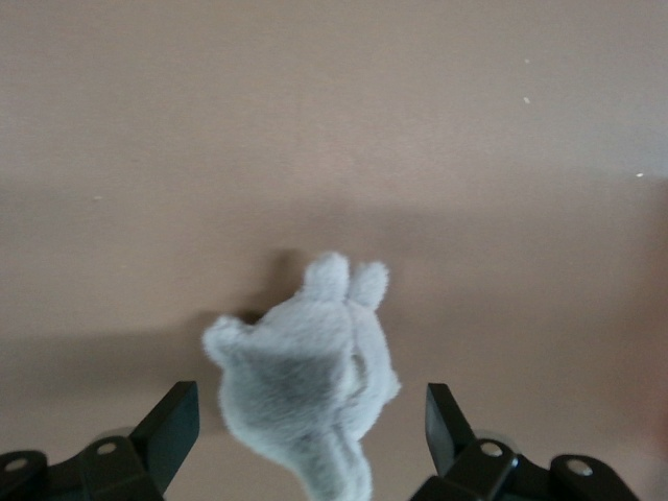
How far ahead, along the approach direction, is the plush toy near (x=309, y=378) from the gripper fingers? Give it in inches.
0.7
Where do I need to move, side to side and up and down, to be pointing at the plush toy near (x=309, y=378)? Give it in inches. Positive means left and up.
0.1, 0.2
